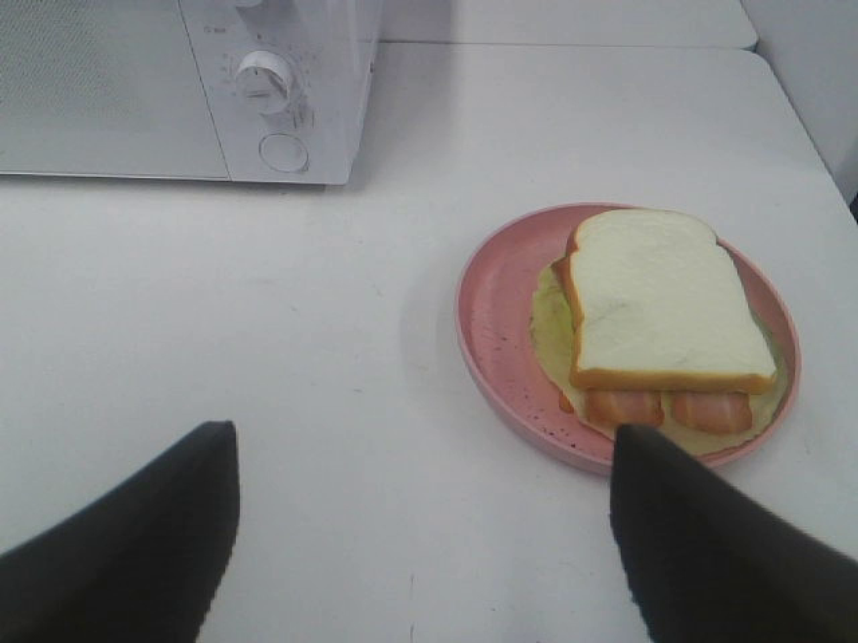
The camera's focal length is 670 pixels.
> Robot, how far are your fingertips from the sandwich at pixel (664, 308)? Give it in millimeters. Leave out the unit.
308
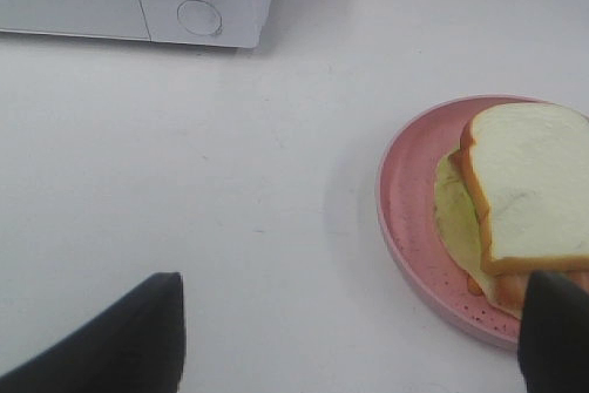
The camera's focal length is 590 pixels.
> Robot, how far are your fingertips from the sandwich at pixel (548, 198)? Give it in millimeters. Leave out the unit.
293
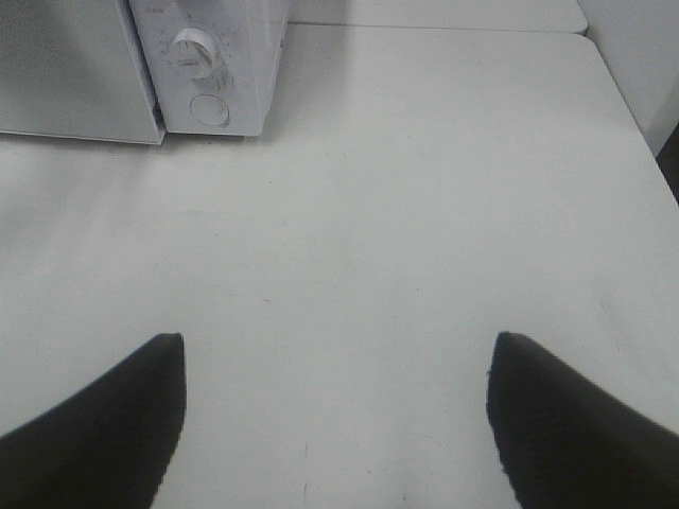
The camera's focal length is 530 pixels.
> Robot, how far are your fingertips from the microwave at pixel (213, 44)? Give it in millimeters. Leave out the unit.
385
